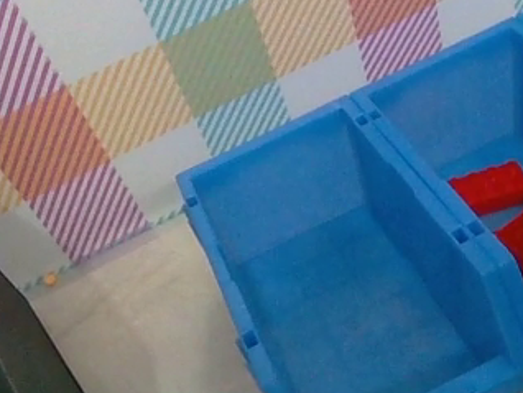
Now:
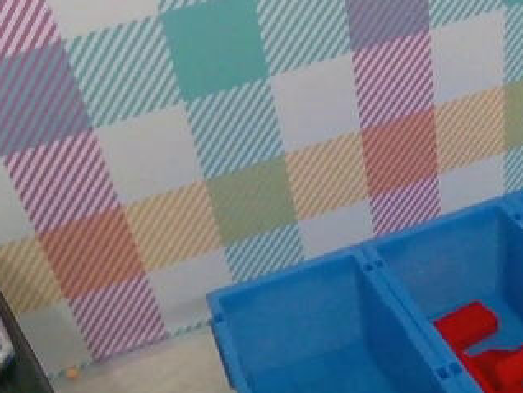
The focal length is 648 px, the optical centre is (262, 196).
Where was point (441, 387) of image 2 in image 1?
[460, 252]
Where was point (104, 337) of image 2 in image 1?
[78, 237]
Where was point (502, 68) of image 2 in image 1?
out of view
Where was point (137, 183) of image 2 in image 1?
[78, 56]
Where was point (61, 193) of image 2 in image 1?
out of view
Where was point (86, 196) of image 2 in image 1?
[20, 79]
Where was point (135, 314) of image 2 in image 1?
[108, 208]
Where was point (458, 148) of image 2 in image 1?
out of view
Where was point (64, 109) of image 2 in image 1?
out of view
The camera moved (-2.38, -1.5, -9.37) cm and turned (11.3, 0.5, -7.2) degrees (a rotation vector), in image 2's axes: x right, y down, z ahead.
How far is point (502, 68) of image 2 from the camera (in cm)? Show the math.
Match in image 1: out of view, so can't triangulate
Depth by eye ≈ 70.7 cm
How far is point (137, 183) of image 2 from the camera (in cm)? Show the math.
Match in image 1: (78, 56)
Lens distortion: small
Without the rotation = (78, 56) rotated by (-11.3, -0.5, 7.2) degrees = (87, 164)
Shift in x = 87 - 137 = -50 px
Pixels from centre = 87 - 262 = -175 px
Depth = (focal length · move right - pixels from centre · move ahead) / shift = (648 · (-2.38) - (-175) · (-9.37)) / (-50) = (-1542.24 - 1639.75) / (-50) = -3181.99 / (-50) = 63.6 cm
